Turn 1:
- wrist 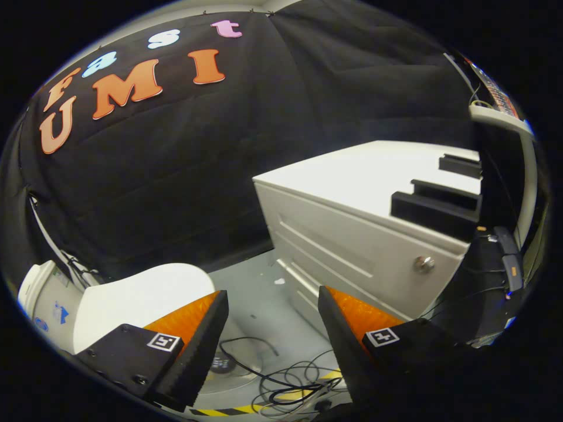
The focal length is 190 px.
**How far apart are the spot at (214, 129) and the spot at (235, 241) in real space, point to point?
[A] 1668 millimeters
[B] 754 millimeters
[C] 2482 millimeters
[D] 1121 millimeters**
B

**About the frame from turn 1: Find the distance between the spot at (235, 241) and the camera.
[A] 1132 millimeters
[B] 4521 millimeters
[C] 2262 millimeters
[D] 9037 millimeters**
A

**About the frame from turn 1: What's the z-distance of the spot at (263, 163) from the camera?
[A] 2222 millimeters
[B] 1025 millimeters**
B

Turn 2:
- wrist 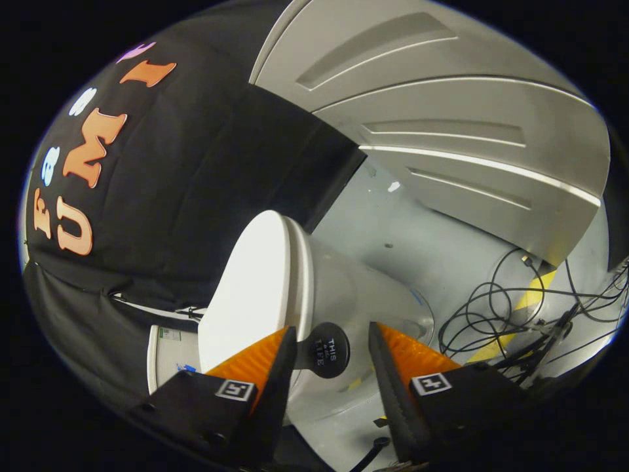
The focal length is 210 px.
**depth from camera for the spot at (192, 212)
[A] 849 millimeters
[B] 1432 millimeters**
A

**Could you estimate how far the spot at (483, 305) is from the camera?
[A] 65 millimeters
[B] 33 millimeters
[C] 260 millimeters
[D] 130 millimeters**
C

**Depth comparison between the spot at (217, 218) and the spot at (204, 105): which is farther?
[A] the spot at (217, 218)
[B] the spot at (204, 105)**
A

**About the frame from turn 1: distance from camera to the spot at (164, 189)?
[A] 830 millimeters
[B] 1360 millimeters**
A

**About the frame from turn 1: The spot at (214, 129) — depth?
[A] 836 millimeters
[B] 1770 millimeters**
A

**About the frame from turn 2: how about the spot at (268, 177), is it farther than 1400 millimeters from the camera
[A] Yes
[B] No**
B

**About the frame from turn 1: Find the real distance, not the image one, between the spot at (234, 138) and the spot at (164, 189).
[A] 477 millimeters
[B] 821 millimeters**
A

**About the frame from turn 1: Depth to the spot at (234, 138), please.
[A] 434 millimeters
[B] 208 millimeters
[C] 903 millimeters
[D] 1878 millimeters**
C

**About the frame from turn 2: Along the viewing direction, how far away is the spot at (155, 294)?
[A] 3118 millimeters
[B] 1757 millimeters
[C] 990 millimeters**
C

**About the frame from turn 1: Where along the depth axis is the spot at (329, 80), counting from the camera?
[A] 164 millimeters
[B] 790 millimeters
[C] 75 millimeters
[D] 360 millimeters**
B

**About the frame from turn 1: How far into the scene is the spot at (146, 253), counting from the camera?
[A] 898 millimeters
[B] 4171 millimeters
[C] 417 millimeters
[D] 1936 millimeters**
A

